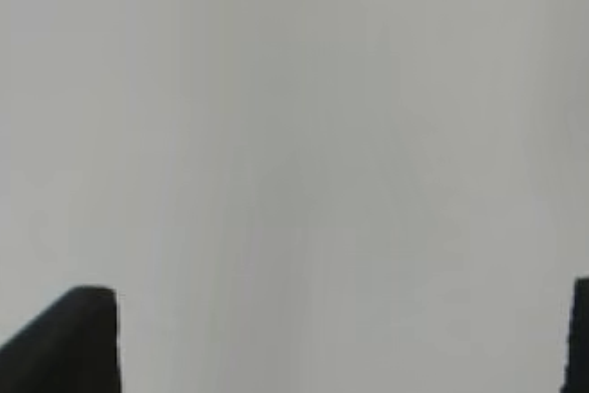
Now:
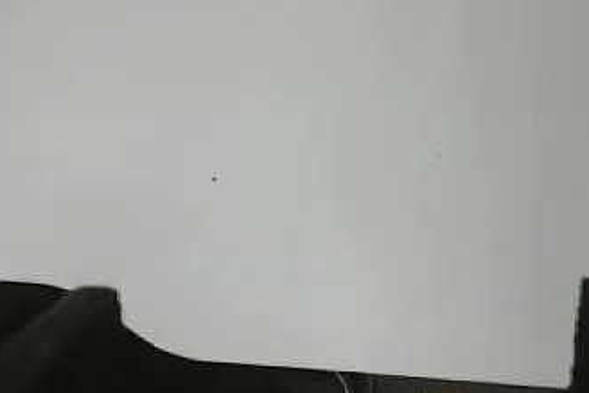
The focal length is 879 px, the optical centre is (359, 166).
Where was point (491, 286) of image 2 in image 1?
out of view
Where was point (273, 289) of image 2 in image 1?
out of view
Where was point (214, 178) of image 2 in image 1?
out of view
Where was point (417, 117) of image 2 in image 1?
out of view
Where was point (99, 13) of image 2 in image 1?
out of view
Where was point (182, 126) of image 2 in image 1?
out of view
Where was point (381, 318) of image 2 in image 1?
out of view
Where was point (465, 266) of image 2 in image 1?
out of view
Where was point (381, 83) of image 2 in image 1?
out of view
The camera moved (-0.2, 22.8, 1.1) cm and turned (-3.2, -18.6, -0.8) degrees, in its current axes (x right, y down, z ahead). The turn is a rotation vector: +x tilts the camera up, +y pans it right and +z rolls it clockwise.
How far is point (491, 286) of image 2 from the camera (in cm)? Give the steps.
Match in image 1: out of view, so can't triangulate
Depth by eye ≈ 31.5 cm
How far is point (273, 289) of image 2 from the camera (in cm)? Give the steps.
Match in image 1: out of view, so can't triangulate
Depth by eye ≈ 32.0 cm
